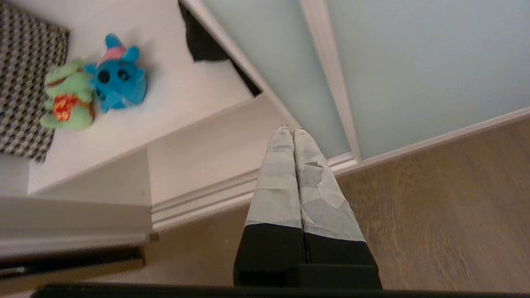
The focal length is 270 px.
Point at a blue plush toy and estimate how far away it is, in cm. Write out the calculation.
Position in the image: (116, 82)
Edge pixels: (92, 77), (136, 65)
Span in pixels = √((136 - 92)² + (77 - 65)²) = 46 px
Real span ≈ 9.5 cm
Depth = focal length × real span / span in pixels = 270 × 9.5 / 46 = 55.8 cm
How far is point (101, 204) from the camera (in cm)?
92.7
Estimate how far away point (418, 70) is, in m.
0.441
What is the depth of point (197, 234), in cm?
111.8
